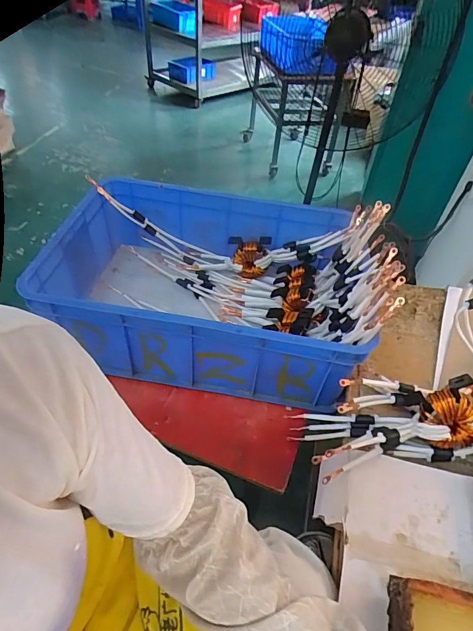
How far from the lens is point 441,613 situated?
1.403 feet

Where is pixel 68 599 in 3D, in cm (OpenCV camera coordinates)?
(-11.9, 20.2, 27.9)

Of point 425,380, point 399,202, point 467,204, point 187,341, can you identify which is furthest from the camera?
point 399,202

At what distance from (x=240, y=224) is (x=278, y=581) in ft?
2.430

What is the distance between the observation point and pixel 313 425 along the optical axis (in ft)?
2.246

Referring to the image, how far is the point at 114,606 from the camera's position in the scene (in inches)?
16.22

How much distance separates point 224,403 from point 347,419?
22.9 cm

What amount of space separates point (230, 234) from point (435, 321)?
0.505 meters

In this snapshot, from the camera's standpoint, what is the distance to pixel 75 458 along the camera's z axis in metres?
0.253

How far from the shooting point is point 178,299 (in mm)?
938

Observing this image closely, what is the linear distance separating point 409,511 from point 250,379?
0.325m

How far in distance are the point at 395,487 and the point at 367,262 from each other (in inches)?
15.26

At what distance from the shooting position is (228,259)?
952 mm

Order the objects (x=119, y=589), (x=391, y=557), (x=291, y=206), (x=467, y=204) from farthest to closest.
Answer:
(x=467, y=204) → (x=291, y=206) → (x=391, y=557) → (x=119, y=589)

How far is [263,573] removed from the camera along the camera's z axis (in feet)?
1.125

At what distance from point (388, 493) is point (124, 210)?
0.793 m

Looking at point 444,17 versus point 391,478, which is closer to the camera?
point 391,478

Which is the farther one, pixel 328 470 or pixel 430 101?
pixel 430 101

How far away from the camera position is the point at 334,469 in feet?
1.925

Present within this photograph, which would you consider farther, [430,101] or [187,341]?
[430,101]

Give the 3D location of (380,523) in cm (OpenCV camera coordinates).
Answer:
(20.1, 28.9, 54.8)

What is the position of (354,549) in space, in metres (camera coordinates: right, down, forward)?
(0.158, 0.313, 0.526)

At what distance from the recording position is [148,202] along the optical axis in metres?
0.948
